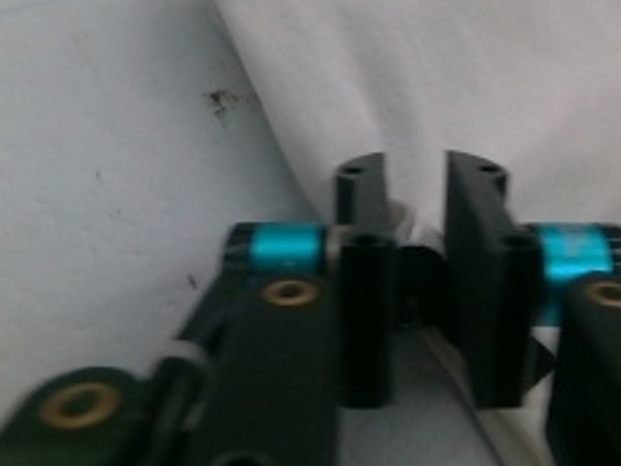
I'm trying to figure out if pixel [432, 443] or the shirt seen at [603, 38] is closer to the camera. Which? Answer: Pixel [432, 443].
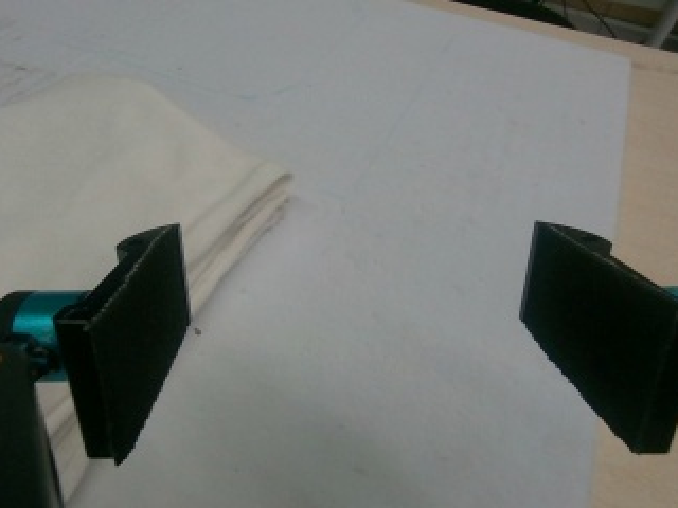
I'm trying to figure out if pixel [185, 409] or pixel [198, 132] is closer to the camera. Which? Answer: Pixel [185, 409].
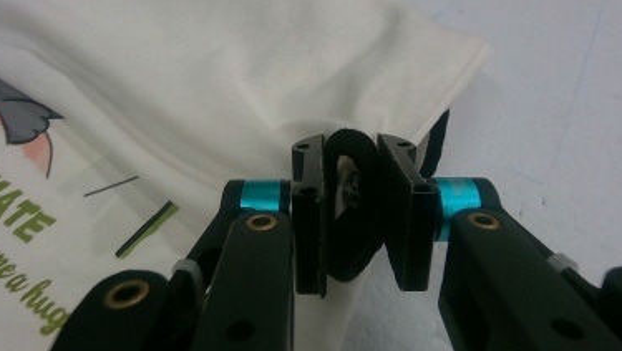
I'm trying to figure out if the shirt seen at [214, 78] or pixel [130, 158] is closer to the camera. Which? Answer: Pixel [130, 158].
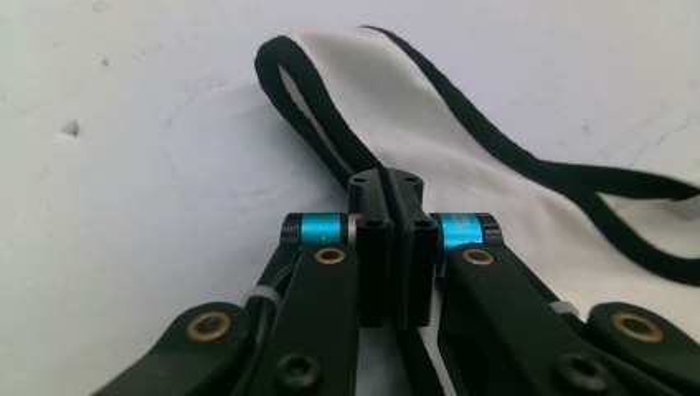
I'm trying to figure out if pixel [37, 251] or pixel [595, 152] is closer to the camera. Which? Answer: Pixel [37, 251].
